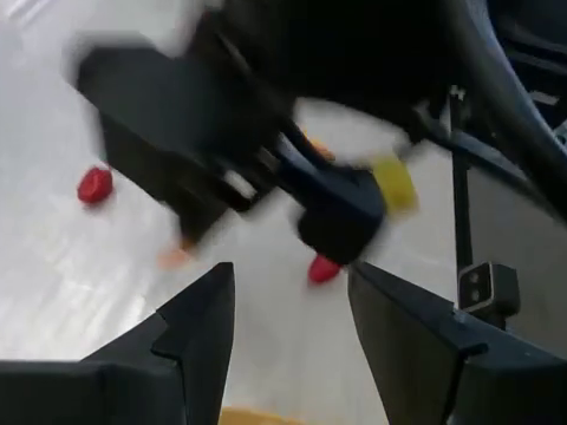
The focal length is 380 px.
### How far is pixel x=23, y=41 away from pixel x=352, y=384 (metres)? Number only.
0.534

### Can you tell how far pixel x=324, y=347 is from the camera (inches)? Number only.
12.8

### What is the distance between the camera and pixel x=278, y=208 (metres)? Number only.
0.391

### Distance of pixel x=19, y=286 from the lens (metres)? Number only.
0.297

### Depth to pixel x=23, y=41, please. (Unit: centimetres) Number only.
44.8

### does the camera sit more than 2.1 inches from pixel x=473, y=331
Yes

